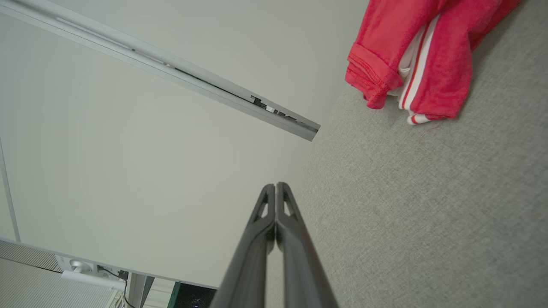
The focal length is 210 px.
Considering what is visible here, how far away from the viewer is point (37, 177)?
708mm

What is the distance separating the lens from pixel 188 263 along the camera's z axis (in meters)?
0.950

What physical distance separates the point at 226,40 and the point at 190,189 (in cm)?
52.6

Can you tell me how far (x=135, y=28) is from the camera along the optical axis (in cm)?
52.3

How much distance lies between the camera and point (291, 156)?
0.744 metres

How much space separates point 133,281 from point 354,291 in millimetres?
1281

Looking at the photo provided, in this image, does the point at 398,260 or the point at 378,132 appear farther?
the point at 378,132

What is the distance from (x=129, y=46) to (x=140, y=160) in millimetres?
365

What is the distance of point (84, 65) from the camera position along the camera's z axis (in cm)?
56.5

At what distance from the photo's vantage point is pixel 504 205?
117 mm

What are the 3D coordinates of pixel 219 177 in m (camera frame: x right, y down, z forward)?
(-0.198, 0.089, 0.774)

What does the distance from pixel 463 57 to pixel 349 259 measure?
0.198 m

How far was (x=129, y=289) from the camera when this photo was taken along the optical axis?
105.7cm

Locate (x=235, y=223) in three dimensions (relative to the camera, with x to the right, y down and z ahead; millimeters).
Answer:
(-156, 292, 873)

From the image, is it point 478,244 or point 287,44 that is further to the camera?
point 287,44

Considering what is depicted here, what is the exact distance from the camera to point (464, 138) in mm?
150

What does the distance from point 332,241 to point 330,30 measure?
1.798ft

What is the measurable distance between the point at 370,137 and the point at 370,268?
13.9 centimetres

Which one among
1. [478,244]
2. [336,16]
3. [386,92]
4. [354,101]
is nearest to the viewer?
[478,244]

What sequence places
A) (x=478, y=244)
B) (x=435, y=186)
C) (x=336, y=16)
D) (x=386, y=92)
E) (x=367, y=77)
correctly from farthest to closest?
(x=336, y=16) > (x=367, y=77) > (x=386, y=92) > (x=435, y=186) > (x=478, y=244)

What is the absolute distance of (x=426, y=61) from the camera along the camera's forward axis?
0.173 meters

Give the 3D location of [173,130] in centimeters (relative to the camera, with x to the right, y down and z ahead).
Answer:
(-32.5, -7.5, 68.1)

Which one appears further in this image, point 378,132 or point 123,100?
point 123,100
